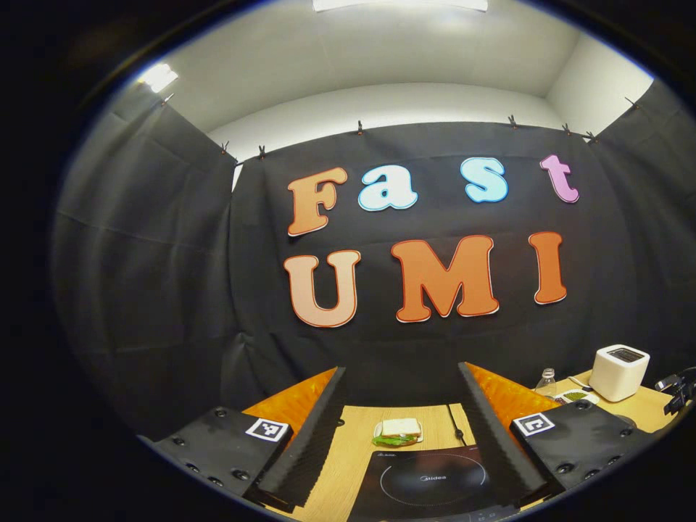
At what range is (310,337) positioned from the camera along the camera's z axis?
75.6 centimetres

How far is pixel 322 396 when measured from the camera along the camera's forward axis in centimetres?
10.0

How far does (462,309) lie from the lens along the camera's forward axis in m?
0.597

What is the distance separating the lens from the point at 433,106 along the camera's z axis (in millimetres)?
1317

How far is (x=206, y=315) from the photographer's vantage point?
2.191 feet

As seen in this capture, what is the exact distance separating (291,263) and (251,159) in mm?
736

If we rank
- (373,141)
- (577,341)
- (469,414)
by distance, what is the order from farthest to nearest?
(373,141)
(577,341)
(469,414)

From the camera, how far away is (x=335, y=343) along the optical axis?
725 mm

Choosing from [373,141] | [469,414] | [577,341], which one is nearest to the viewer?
[469,414]

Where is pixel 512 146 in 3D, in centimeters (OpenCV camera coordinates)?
(61.0, -52.3, 61.4)

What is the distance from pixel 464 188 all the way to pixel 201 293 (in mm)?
980

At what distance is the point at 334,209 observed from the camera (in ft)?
2.579

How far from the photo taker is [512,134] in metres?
0.623

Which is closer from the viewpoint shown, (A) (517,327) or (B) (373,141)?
(A) (517,327)

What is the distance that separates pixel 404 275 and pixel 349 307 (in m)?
0.209

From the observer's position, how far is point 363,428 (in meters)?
0.496

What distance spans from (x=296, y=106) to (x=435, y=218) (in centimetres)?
219.2

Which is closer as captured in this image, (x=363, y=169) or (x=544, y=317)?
(x=544, y=317)

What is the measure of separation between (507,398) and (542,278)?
2.257ft

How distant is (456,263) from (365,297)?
0.304m

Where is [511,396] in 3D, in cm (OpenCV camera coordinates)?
(7.3, 7.5, 6.9)

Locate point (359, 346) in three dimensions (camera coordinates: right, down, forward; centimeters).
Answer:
(3.0, 31.3, 69.7)
